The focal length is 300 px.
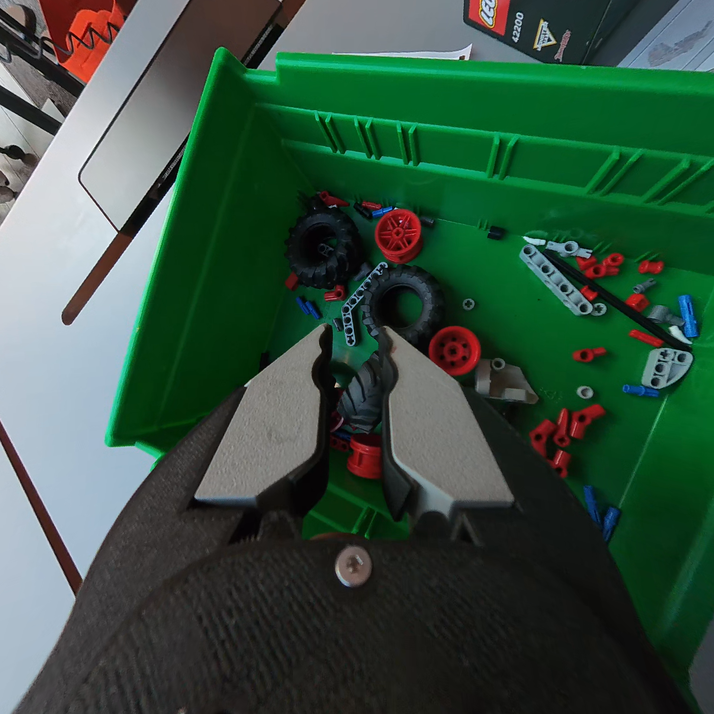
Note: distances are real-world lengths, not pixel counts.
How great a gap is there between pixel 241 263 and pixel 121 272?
19.1cm

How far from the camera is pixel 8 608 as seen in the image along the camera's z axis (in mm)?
334

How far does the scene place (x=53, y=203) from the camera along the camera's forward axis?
334mm

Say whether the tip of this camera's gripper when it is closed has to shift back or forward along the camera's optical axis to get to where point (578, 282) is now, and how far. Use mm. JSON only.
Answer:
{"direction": "forward", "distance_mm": 35}

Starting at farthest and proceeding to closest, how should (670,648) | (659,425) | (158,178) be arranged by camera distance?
1. (158,178)
2. (659,425)
3. (670,648)

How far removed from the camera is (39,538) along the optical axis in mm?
323

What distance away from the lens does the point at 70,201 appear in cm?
32.7

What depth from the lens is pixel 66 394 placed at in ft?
1.05

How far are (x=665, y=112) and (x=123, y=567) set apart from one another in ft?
0.64

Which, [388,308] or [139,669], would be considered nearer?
[139,669]

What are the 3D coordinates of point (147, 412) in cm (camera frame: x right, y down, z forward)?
(-12.2, 3.2, 17.4)

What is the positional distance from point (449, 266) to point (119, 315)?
0.32m

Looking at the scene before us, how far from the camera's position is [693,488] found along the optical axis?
0.463ft

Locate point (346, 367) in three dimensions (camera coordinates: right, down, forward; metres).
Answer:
(-0.008, 0.008, 0.229)

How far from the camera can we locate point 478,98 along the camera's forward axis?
12.1cm

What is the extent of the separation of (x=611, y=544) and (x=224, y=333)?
0.891 ft

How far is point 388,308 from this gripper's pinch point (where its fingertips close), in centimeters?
6.8

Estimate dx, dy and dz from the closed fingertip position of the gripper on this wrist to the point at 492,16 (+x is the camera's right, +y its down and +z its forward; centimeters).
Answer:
(8.8, -20.5, 4.1)

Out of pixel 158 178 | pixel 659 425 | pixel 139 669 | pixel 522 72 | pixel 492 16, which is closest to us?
pixel 139 669

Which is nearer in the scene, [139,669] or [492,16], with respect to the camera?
[139,669]

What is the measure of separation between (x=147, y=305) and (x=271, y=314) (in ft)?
0.31

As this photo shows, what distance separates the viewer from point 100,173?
31.4 cm

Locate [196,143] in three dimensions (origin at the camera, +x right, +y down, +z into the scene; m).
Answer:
(-0.081, -0.108, 0.152)

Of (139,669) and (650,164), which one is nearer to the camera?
(139,669)

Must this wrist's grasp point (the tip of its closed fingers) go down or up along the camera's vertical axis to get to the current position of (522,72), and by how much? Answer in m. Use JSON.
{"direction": "up", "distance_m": 0.088}

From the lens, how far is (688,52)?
173 millimetres

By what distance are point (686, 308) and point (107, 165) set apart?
1.627ft
